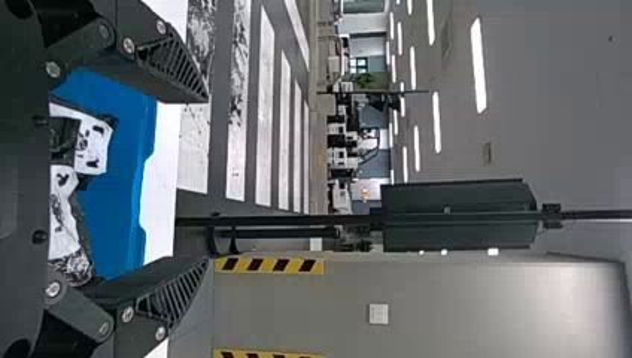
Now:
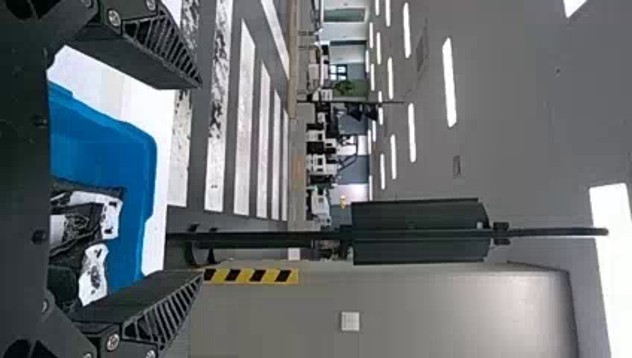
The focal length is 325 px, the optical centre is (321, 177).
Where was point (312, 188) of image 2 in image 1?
[333, 182]
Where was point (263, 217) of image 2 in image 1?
[285, 209]
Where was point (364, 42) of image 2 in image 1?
[384, 33]
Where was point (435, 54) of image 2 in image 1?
[463, 38]
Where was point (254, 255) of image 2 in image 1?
[277, 246]
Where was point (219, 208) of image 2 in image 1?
[241, 197]
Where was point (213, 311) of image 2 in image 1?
[236, 301]
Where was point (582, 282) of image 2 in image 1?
out of view
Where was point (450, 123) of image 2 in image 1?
[480, 108]
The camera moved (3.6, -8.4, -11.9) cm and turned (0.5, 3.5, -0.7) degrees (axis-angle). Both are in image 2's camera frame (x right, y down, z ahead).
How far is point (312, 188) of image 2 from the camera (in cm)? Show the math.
In image 1: (333, 182)
Lens distortion: small
Corrected for the turn = (333, 182) rotated by (-0.5, -3.5, 0.7) degrees = (313, 185)
Parallax in y = 185 - 188 = -3 px, too small to triangulate
Estimated depth ≈ 924.0 cm
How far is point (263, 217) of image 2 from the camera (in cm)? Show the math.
In image 1: (285, 209)
Lens distortion: small
Corrected for the turn = (285, 209) rotated by (-0.5, -3.5, 0.7) degrees = (264, 212)
Parallax in y = 212 - 217 = -5 px, too small to triangulate
Estimated depth ≈ 462.0 cm
